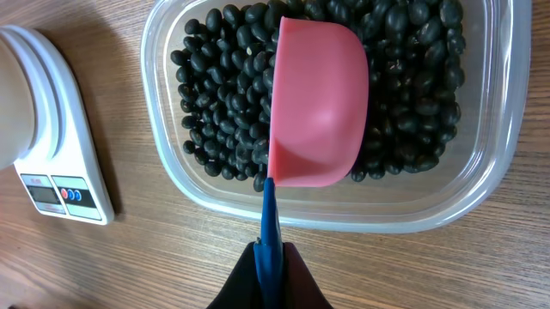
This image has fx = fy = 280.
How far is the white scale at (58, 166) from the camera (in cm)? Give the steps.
Actual span ≈ 21.5 cm
Opposite edges: (17, 26), (72, 218)
Span in the image = √((72 - 17)² + (218 - 26)²) = 200 px
Distance from the camera = focal length · actual span / span in the image = 280 · 21.5 / 200 = 30.1 cm
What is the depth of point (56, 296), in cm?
46.8
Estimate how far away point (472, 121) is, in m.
0.15
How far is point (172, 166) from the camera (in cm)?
15.7
